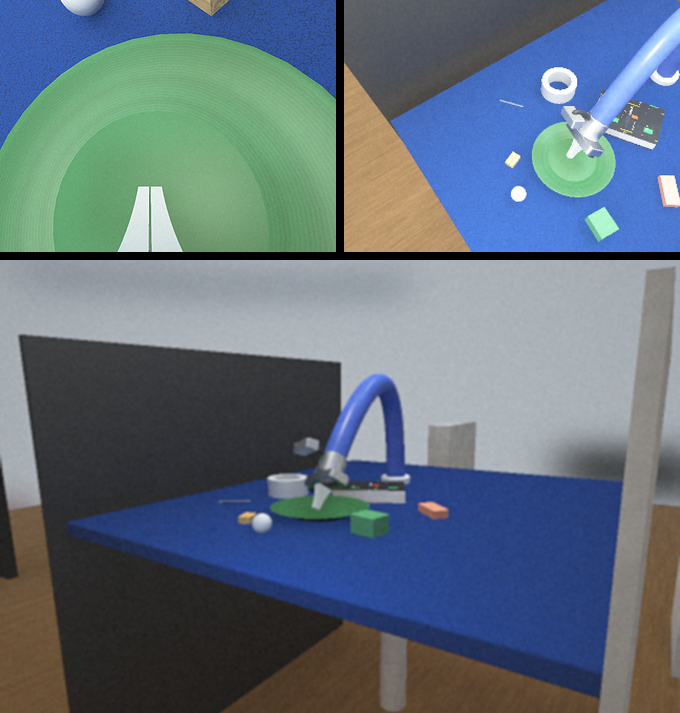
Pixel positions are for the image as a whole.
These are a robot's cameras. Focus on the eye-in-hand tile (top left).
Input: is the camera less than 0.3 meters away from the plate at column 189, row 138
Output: Yes.
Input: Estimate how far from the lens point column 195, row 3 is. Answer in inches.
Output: 7.0
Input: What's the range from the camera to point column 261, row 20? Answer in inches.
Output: 6.3
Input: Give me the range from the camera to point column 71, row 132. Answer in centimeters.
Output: 15.9
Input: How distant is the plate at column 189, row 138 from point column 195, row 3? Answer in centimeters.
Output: 11.0
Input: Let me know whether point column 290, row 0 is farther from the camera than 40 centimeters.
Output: No.
